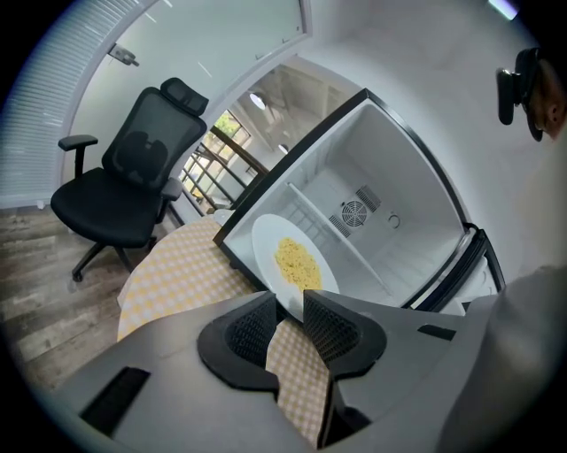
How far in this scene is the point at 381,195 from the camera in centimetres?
37.8

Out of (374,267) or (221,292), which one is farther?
(374,267)

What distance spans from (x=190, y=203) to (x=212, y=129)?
2.730 ft

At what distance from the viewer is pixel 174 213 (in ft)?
3.67

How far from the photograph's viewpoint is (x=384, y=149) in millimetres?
247

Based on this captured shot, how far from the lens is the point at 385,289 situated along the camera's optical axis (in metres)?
0.27

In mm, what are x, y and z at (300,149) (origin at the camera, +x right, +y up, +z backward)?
(25, 127, -210)

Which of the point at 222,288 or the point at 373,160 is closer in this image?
the point at 222,288

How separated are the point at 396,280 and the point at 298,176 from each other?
1.144ft

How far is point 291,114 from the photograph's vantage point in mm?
3119

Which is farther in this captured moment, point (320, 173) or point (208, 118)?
point (208, 118)

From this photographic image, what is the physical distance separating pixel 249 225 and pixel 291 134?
3896 millimetres

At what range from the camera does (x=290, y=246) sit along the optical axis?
15.1 centimetres

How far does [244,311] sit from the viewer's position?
7.1 centimetres

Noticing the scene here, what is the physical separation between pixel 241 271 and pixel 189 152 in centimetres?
110.7

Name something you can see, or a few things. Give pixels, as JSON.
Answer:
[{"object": "black mesh-backed office chair", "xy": [124, 189]}]

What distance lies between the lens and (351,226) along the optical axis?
401 millimetres

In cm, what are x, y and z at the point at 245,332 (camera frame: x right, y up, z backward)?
(-2.4, -6.5, -6.6)
